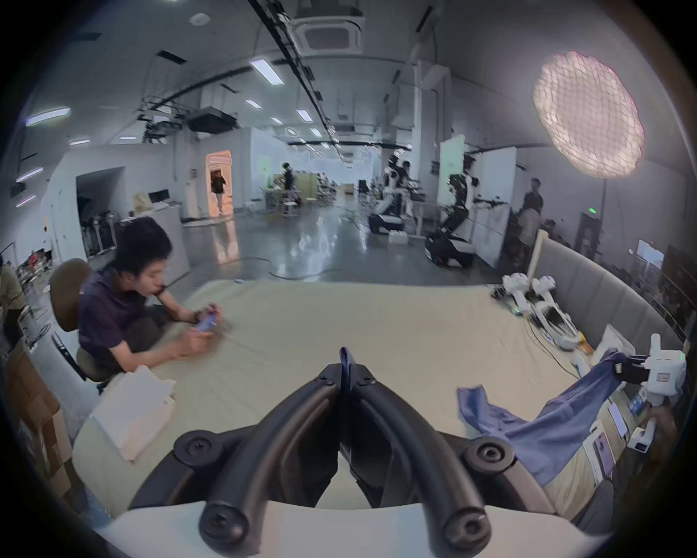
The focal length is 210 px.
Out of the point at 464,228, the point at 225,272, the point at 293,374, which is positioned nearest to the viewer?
the point at 293,374

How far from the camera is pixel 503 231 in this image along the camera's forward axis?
222.2 centimetres

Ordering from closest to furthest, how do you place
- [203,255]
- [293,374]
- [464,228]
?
[293,374] < [203,255] < [464,228]

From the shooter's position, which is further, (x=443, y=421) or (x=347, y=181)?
(x=347, y=181)

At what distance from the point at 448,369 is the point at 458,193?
2541 millimetres

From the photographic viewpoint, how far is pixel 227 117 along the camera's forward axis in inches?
165.37

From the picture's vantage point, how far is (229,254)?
2.734 meters

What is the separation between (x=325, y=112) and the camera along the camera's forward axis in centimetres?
549.4

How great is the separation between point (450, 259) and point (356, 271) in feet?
4.145

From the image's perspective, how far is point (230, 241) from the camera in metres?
3.277

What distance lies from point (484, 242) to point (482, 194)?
0.782 metres

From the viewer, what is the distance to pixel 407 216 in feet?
12.992

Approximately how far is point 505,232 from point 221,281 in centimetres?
311.3

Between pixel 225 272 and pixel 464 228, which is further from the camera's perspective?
pixel 464 228

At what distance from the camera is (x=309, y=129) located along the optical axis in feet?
18.625

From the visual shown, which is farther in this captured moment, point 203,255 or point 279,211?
point 279,211

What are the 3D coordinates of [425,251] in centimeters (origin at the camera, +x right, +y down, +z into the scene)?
(119.8, -43.6, 307.7)

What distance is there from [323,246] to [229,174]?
504.7 cm

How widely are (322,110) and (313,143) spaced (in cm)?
133.3

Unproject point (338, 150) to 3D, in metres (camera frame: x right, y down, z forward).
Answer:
(-0.347, -4.154, 5.772)

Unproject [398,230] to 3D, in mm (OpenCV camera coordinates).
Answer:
(908, -897, 3646)

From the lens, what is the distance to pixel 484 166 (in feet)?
8.277

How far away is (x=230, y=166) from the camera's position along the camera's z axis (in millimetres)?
5270
